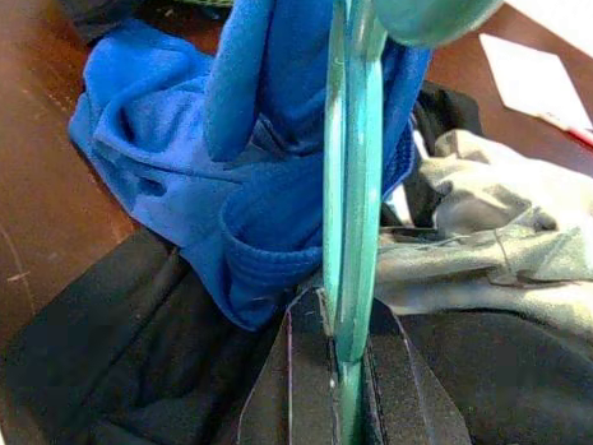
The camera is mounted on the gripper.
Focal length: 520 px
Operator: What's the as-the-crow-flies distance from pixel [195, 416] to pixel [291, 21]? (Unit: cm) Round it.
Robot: roughly 16 centimetres
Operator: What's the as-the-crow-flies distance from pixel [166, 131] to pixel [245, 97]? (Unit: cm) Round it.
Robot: roughly 12 centimetres
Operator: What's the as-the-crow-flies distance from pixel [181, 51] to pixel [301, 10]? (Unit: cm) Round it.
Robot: roughly 24 centimetres
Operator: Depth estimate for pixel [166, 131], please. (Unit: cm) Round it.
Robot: roughly 30 centimetres
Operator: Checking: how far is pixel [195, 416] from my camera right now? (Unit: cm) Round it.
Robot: roughly 22 centimetres
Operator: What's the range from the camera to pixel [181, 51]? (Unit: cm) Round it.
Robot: roughly 37 centimetres
